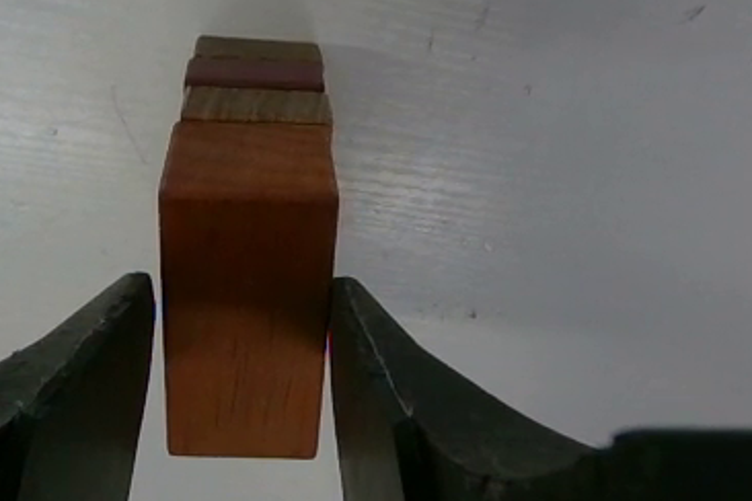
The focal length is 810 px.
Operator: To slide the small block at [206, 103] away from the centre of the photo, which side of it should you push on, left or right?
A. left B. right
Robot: B
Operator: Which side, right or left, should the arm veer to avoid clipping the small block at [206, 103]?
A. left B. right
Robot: B
